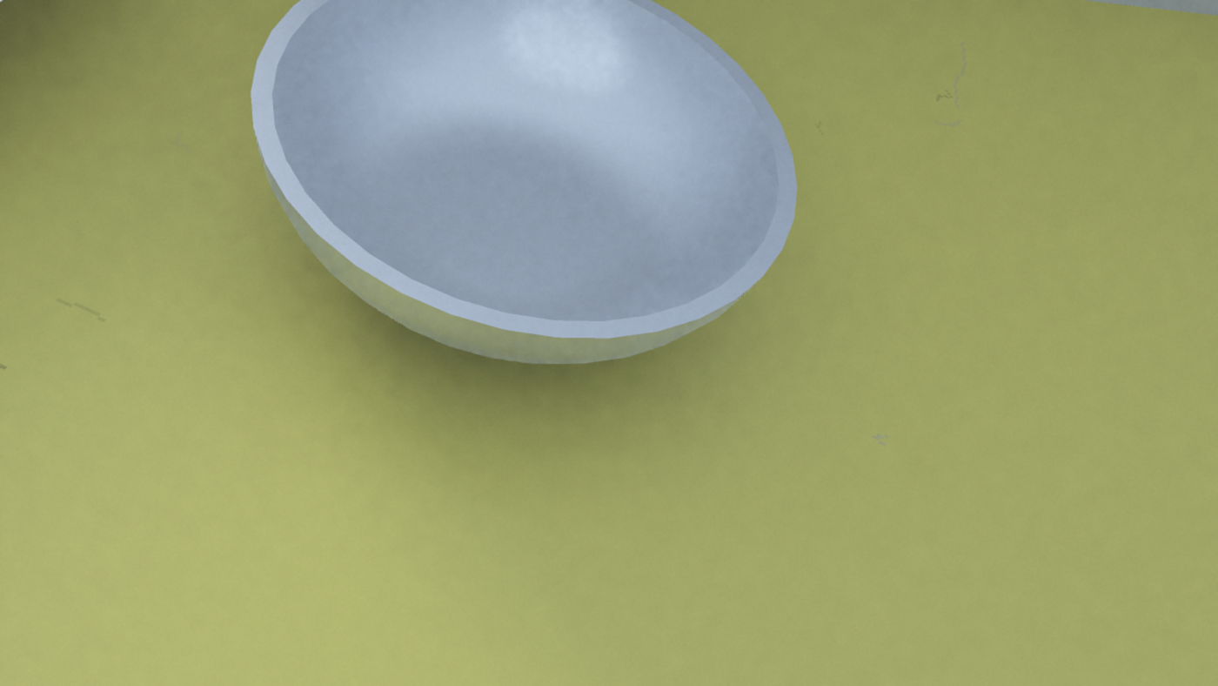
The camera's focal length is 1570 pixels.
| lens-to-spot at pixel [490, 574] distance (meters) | 0.213 |
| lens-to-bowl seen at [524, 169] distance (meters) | 0.261 |
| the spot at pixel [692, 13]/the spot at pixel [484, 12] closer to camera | spot at pixel [484, 12] |
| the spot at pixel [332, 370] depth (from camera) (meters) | 0.229 |
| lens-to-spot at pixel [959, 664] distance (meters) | 0.223 |
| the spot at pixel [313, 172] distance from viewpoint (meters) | 0.240 |
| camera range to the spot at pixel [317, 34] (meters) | 0.244 |
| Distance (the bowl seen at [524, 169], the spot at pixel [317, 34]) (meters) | 0.040 |
